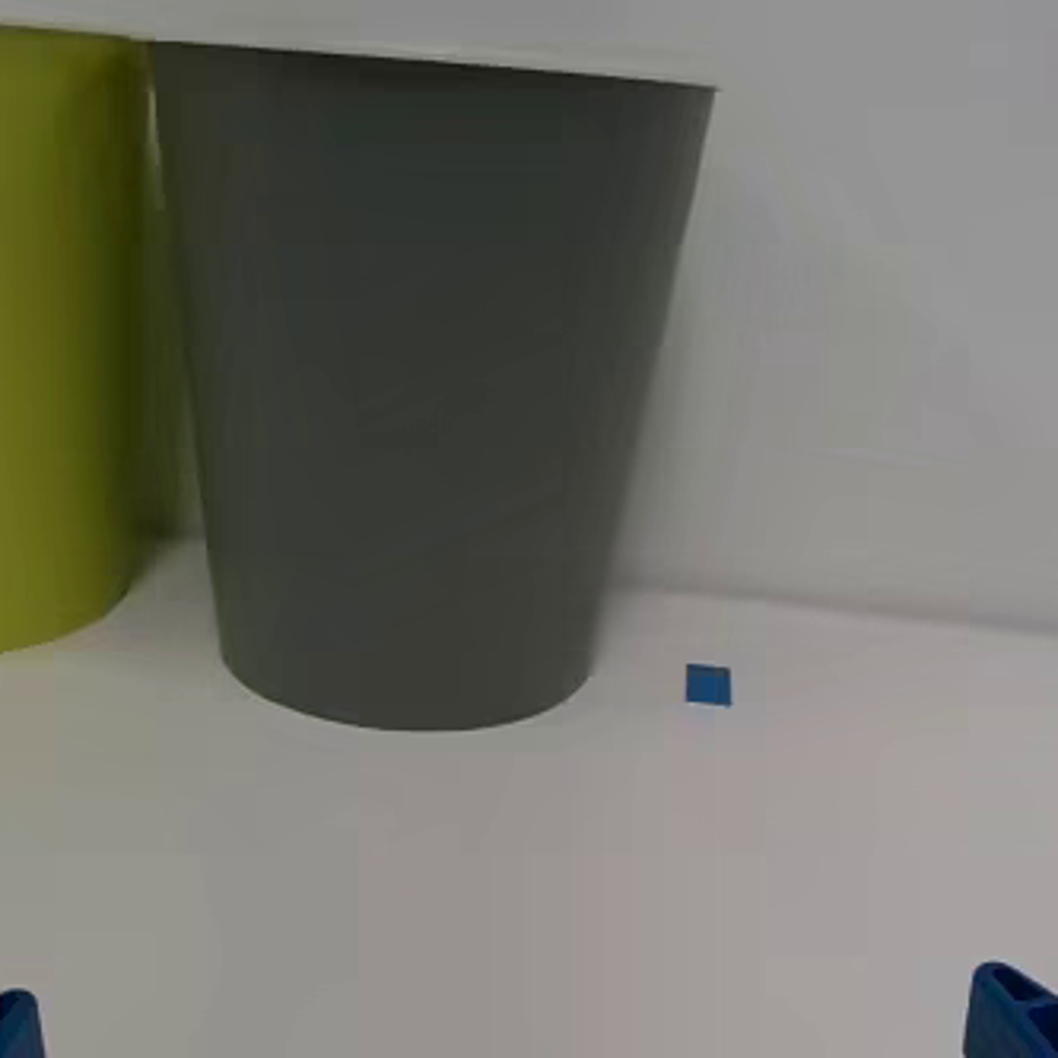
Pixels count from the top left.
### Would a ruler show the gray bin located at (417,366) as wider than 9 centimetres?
yes

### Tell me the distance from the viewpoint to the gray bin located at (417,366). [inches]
approximately 15.7 inches

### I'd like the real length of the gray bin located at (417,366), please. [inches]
approximately 8.9 inches

